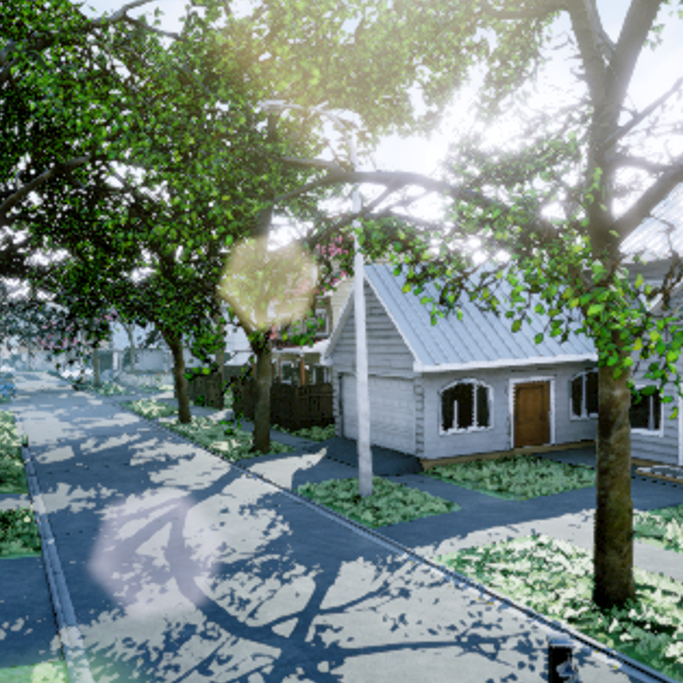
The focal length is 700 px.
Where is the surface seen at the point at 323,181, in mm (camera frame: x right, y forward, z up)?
(-393, 11380, 2484)

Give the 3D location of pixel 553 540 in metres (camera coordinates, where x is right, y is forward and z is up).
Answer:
(4.11, 14.62, -4.06)

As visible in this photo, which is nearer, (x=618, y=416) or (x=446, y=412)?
(x=618, y=416)

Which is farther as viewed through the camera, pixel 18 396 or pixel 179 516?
pixel 18 396

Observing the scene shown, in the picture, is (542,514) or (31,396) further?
(31,396)

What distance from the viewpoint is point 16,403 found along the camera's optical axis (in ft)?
168

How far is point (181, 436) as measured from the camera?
1229 inches

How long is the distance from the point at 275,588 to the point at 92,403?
4055 centimetres

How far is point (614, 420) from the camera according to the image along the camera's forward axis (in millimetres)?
11440

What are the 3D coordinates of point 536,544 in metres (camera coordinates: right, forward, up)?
(3.78, 14.62, -4.16)

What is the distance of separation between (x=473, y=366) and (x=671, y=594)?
1064cm

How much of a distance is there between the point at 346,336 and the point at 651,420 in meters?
10.0

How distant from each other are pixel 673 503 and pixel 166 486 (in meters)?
13.4

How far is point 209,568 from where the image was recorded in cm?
1331

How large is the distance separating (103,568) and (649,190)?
37.6ft

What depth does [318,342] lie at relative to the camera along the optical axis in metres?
37.9

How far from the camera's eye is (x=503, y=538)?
1508 cm

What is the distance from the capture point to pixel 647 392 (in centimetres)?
693

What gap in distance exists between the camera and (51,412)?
1726 inches

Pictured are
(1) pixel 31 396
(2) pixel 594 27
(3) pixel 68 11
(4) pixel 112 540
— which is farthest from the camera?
(1) pixel 31 396

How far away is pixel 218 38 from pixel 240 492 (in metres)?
11.9

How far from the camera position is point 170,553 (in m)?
14.3

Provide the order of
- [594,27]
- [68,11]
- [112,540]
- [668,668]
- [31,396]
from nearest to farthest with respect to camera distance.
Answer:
[668,668] < [594,27] < [112,540] < [68,11] < [31,396]
